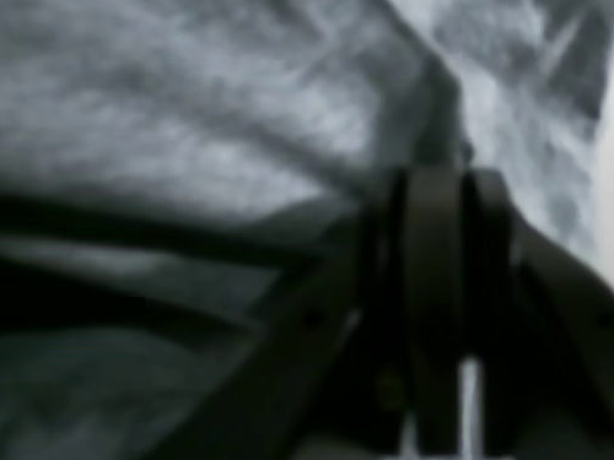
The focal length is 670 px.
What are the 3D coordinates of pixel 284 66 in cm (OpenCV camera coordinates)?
(-0.3, -3.1, 13.7)

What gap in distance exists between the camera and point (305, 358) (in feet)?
0.263

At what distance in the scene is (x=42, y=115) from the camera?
12.1 cm

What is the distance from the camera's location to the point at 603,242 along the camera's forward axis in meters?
0.199

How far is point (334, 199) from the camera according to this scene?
0.139m

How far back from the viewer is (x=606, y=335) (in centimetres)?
7.4

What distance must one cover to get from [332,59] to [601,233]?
109mm

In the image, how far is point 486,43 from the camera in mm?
165

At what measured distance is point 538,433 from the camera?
8.7 cm

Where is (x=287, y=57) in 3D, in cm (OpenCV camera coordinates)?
(-0.3, -3.3, 13.7)

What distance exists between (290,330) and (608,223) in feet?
0.496

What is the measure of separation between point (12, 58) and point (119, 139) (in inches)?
0.75

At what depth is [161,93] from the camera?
0.129m

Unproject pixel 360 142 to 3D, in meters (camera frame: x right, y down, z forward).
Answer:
(0.012, -0.018, 0.141)

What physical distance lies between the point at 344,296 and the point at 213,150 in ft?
0.169

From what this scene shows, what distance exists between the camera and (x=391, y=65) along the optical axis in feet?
0.468
